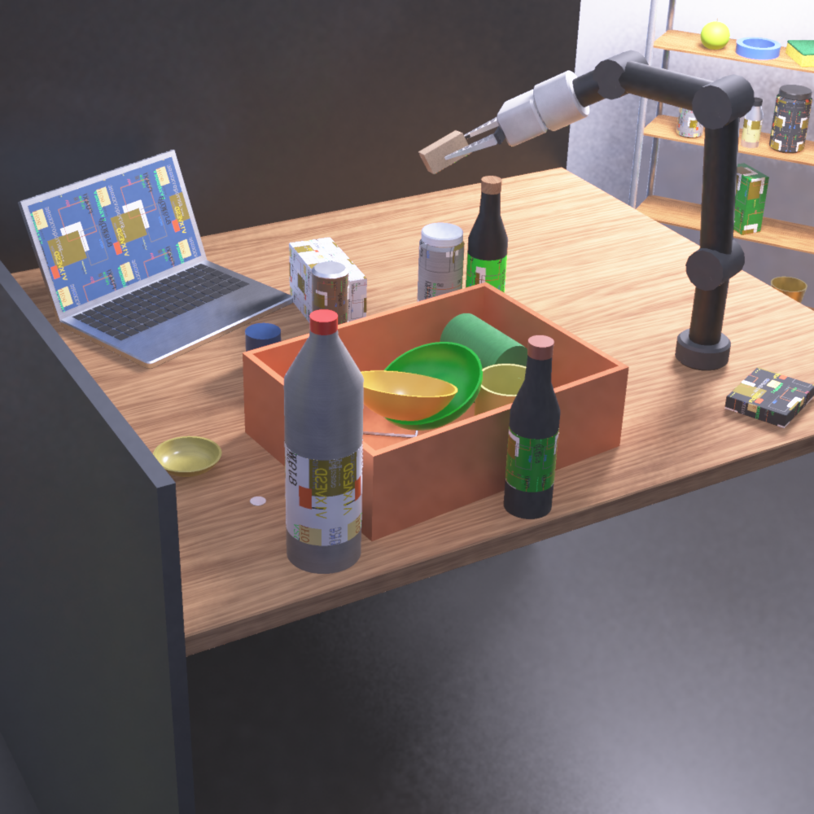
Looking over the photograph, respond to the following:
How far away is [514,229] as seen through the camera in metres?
2.595

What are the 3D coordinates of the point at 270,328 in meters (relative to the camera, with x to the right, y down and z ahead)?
(-0.194, -0.112, 2.112)

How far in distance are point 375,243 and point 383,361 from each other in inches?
20.11

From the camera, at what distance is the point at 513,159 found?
279.1 cm

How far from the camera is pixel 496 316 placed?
83.02 inches

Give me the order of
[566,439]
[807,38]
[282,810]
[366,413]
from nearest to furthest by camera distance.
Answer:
[566,439]
[366,413]
[282,810]
[807,38]

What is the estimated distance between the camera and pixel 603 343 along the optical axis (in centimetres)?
222.9

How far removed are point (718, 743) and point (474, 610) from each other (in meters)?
0.578

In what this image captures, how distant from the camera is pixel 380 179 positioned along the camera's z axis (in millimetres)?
2660

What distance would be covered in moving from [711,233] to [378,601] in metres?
1.296

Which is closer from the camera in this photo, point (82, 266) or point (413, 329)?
point (413, 329)

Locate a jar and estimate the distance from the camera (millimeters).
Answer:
(439, 260), 2200 millimeters

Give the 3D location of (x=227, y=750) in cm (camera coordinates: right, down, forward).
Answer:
(-32.6, 62.4, 269.7)

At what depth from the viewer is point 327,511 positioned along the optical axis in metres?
1.669

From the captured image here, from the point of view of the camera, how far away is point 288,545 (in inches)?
67.88

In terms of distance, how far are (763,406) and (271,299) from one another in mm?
767

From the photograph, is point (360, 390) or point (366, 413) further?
point (366, 413)

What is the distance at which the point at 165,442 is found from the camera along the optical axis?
1912 millimetres

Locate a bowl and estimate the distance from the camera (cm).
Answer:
(404, 403), 179.1 cm
